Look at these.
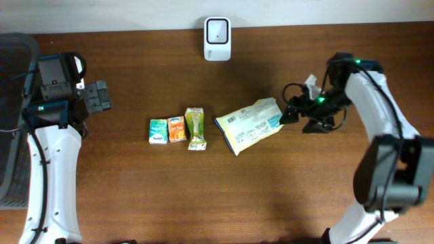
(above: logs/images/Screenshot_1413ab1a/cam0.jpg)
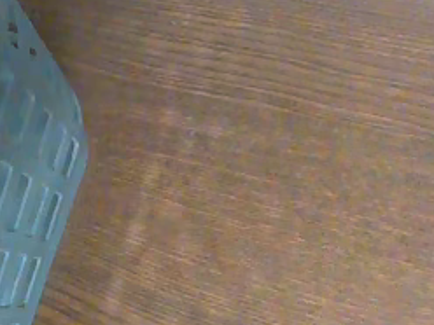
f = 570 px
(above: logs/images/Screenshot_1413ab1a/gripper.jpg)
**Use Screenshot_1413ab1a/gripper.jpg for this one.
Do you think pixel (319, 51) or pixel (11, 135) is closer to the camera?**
Pixel (11, 135)

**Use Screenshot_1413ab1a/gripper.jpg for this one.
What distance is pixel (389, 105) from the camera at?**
Roughly 13.7 inches

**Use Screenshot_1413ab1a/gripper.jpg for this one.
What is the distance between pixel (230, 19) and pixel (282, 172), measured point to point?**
Roughly 4.3 inches

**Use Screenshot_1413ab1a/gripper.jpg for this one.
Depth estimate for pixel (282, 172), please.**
Roughly 13.6 inches

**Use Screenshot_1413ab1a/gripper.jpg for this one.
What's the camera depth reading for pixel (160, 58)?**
Roughly 15.0 inches

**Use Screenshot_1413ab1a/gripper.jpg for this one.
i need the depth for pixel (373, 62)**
Roughly 14.0 inches

